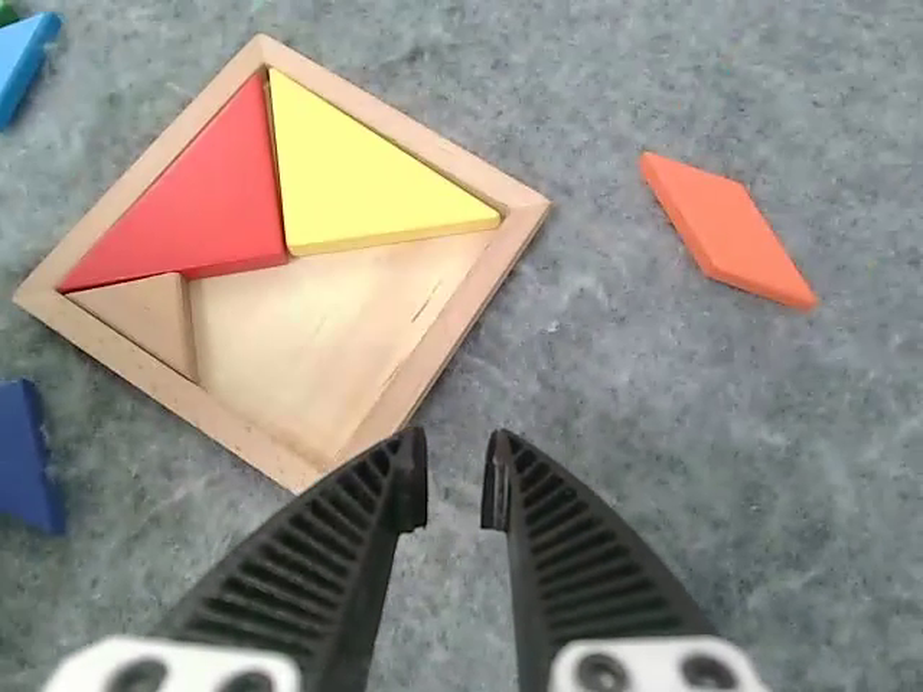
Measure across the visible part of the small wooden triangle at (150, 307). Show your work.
Real size ~ 2.4 cm
Edge pixels: (130, 338), (174, 272)
Size in the image = sqrt((174 - 130)**2 + (338 - 272)**2) = 79 px
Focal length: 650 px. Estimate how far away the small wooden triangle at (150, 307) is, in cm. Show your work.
Depth = focal length * real size / size in the image = 650 * 2.4 / 79 = 19.7 cm
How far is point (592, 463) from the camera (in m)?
0.200
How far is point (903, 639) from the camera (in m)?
0.188
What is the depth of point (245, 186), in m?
0.214
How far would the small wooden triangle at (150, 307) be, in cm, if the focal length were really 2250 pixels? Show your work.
Depth = focal length * real size / size in the image = 2250 * 2.4 / 79 = 68.4 cm
